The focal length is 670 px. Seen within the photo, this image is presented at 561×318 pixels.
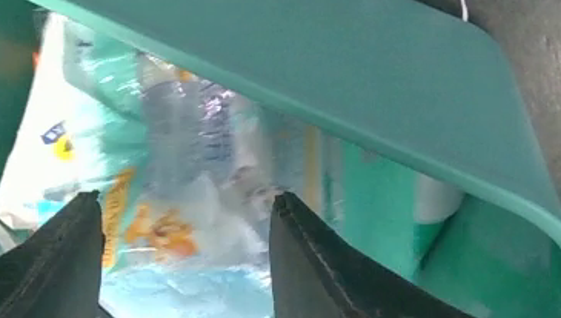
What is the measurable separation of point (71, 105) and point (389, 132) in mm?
104

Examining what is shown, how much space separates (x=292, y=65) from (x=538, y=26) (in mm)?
122

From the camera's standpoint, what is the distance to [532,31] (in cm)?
21.3

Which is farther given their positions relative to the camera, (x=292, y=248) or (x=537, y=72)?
(x=537, y=72)

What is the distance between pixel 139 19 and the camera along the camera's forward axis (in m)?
0.111

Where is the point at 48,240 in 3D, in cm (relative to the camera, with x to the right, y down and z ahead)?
(-3.9, 1.4, 11.0)

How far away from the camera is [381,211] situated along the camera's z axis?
0.192 meters

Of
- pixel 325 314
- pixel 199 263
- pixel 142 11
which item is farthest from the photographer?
pixel 199 263

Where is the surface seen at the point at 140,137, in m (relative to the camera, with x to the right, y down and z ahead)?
(-0.038, -0.006, 0.176)

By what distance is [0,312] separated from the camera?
3.13 inches

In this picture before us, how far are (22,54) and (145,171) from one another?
0.060 m

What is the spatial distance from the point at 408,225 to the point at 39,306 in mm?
127

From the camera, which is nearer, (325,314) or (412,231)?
(325,314)

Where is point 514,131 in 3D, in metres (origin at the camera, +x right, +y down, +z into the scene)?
(0.044, -0.006, 0.135)

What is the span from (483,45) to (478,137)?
79mm

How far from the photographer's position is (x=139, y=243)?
18.0 centimetres

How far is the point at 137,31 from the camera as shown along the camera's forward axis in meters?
0.106

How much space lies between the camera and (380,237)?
0.195 metres

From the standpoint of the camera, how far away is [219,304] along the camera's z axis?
0.182 meters

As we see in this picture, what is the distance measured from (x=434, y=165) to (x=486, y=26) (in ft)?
0.408

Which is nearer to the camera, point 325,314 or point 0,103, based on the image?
point 325,314

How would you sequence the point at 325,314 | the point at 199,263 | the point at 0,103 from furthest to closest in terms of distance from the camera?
the point at 0,103, the point at 199,263, the point at 325,314

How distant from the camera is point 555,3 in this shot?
0.684 feet
